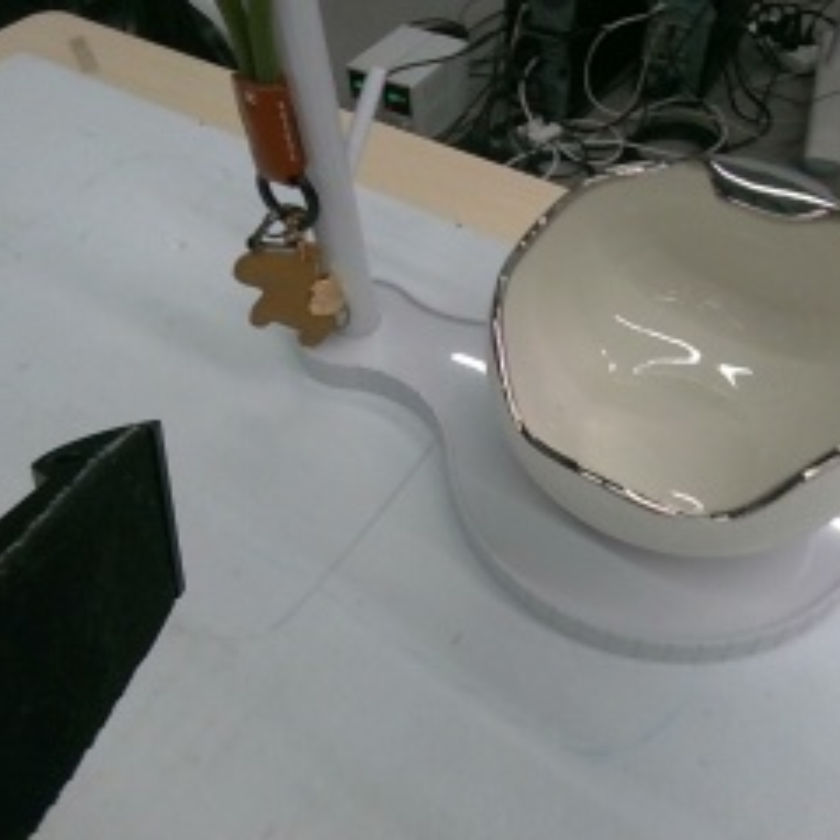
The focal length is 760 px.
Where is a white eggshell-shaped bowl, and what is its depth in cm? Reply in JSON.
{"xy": [708, 323], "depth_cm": 29.4}
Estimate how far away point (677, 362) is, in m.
0.297
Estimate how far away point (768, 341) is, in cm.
28.0
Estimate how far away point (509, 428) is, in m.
0.243
